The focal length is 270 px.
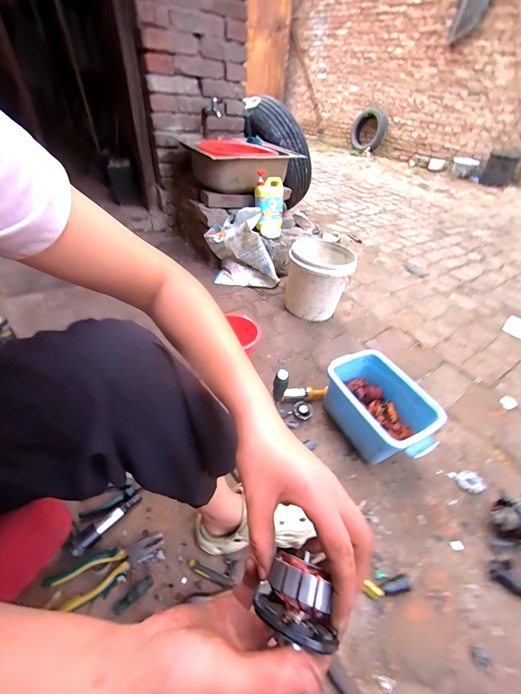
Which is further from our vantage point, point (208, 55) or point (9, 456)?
point (208, 55)

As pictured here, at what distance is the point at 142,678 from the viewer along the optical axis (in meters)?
0.16

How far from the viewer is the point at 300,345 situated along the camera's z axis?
3.299 feet

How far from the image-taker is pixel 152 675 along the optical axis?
160mm

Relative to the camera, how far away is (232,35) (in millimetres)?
1115

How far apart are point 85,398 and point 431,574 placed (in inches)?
28.51

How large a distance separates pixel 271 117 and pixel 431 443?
5.678ft

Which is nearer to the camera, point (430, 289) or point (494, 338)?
point (494, 338)

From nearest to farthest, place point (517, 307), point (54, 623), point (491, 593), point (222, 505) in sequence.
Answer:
1. point (54, 623)
2. point (222, 505)
3. point (491, 593)
4. point (517, 307)

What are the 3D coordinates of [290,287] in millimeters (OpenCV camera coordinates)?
(122, -242, 1104)

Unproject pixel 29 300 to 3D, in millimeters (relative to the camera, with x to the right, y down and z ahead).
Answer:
(-910, -183, 1066)

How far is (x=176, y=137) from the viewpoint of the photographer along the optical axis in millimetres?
1205

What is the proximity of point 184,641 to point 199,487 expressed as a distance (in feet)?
0.69

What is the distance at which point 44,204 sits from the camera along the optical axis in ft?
0.67

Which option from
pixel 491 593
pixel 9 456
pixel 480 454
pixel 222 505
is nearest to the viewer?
pixel 9 456

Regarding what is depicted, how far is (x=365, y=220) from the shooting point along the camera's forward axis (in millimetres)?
2173

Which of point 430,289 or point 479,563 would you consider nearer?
point 479,563

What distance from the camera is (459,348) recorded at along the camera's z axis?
110.7cm

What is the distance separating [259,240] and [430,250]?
1.28 m

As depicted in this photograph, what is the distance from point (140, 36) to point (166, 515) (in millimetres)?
1630

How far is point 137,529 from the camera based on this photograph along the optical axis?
565 mm

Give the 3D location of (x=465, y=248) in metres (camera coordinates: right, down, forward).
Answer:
(1.378, -0.663, 1.823)

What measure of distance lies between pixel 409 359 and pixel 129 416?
1042mm
